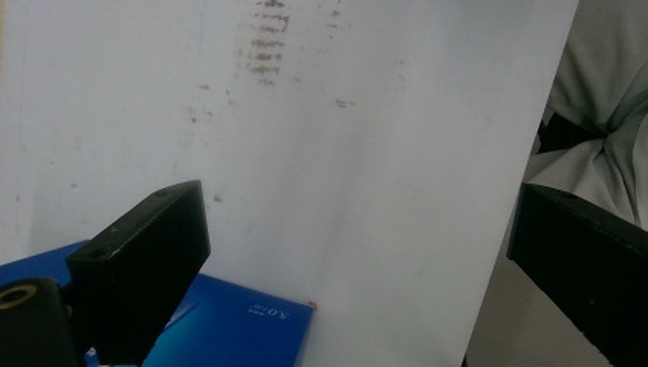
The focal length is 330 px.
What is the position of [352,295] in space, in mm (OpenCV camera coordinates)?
(27, 103, 303)

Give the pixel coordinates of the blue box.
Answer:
(230, 324)

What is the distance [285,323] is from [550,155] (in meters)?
0.40

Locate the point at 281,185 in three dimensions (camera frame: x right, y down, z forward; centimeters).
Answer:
(-3.7, 0.3, 30.0)

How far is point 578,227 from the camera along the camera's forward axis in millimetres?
70

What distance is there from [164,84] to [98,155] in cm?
9.9

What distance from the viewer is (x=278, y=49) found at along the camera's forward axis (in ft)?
0.94

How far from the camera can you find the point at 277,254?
308 mm

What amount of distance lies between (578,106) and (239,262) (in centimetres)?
45.3

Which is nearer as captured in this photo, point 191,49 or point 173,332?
point 173,332

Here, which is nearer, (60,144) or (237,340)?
(237,340)

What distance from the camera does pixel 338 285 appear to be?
303 mm

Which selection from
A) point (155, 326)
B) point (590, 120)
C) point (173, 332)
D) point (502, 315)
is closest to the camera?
point (155, 326)

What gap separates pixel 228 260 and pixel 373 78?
0.699 ft

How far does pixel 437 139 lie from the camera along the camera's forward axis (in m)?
0.28

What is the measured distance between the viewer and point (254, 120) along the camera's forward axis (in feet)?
0.97

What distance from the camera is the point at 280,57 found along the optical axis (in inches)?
11.27

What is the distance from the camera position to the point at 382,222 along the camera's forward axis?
0.29 metres
